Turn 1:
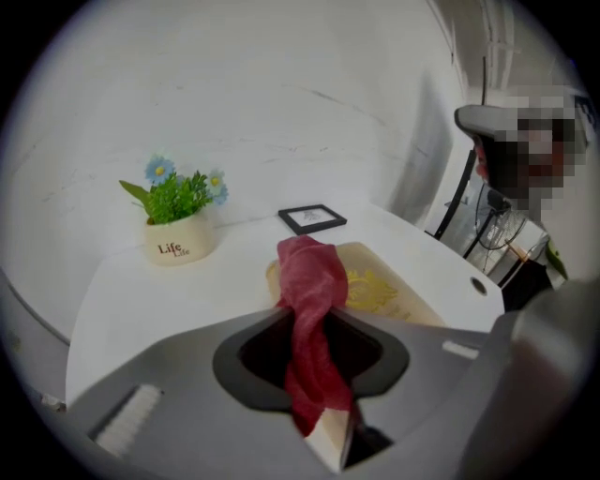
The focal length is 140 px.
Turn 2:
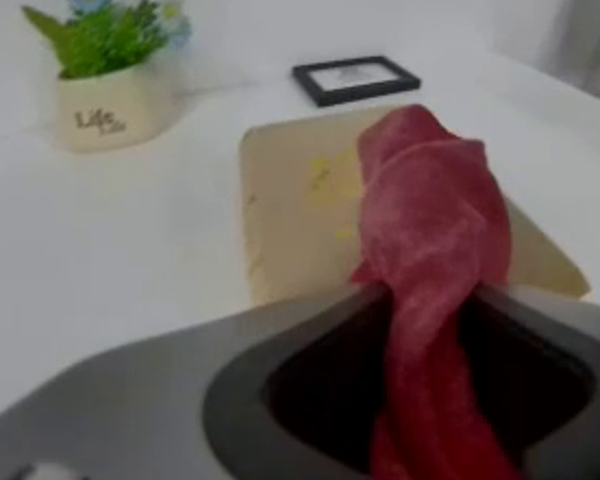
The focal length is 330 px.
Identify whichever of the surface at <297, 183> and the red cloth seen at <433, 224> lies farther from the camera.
The surface at <297, 183>.

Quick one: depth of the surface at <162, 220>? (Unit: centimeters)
26.7 cm.

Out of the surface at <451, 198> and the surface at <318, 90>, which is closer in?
The surface at <451, 198>.

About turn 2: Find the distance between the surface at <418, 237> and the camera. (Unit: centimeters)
10.7 cm.

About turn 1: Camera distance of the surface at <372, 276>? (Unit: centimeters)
16.8 cm.

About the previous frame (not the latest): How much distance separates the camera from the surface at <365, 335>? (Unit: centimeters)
6.1 cm.

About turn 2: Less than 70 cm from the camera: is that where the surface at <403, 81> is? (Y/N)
Y.

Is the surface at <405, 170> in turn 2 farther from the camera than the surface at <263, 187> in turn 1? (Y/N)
N.

